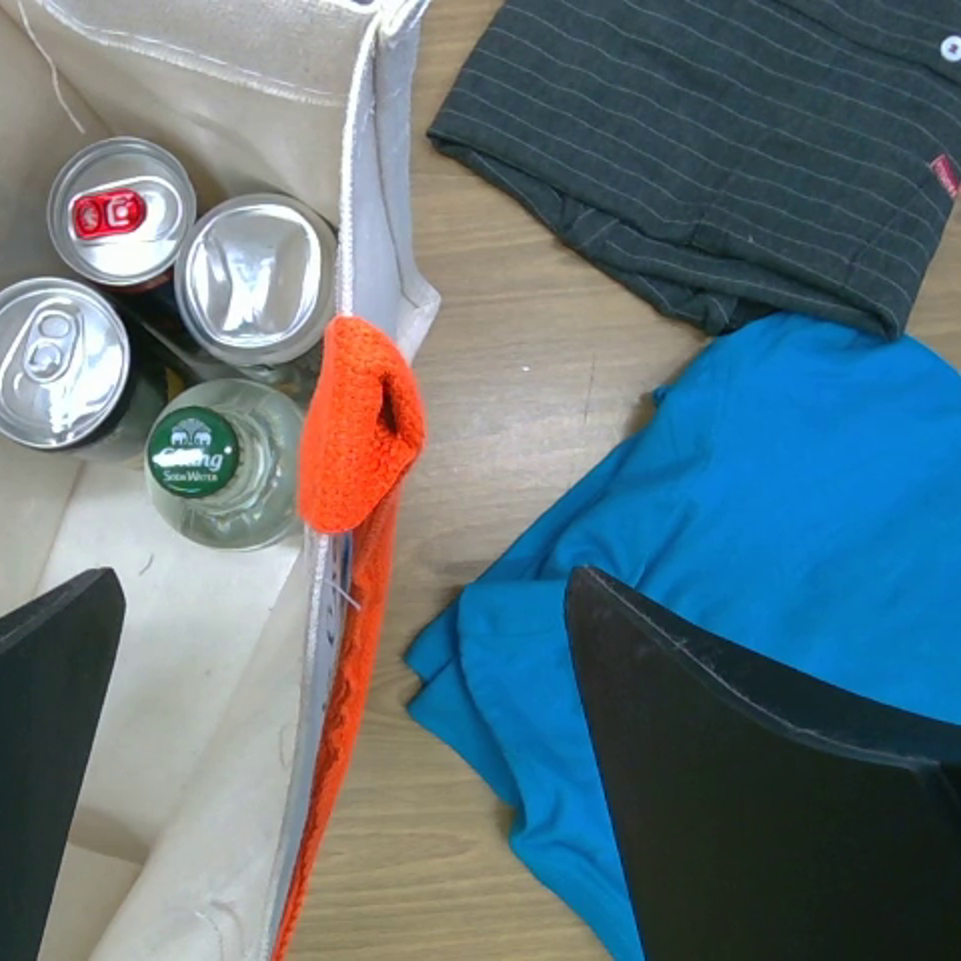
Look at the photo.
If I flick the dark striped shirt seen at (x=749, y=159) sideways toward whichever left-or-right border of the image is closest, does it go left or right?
Right.
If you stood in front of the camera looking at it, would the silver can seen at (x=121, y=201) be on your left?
No.
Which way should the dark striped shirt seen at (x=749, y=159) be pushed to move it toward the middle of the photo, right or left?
Left.
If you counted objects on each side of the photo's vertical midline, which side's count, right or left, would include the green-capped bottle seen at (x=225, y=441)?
Left.
